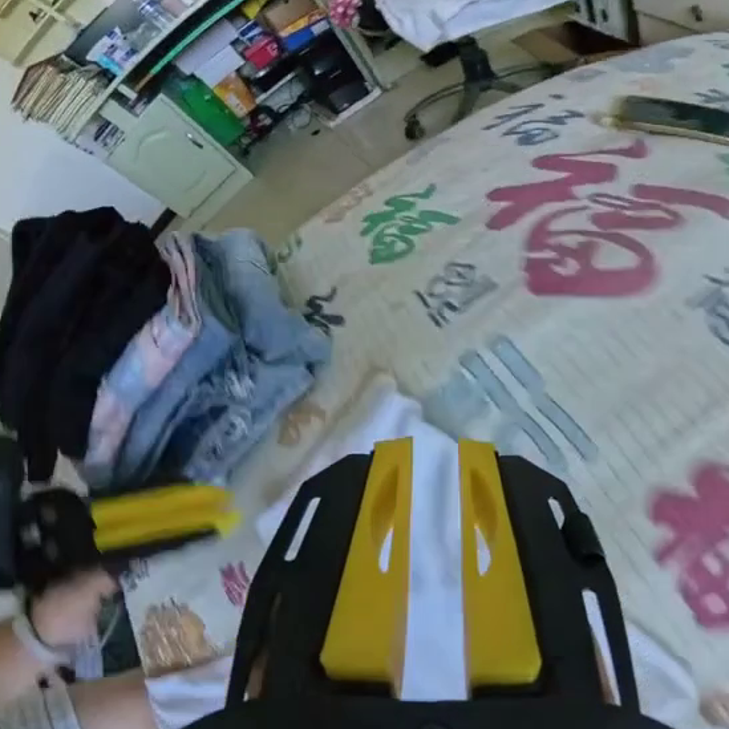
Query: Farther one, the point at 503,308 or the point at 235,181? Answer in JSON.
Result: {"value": "point at 235,181"}
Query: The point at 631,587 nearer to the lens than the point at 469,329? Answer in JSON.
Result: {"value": true}
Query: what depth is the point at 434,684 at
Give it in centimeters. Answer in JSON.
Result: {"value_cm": 17.8}
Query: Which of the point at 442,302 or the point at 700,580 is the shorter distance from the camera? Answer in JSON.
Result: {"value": "point at 700,580"}
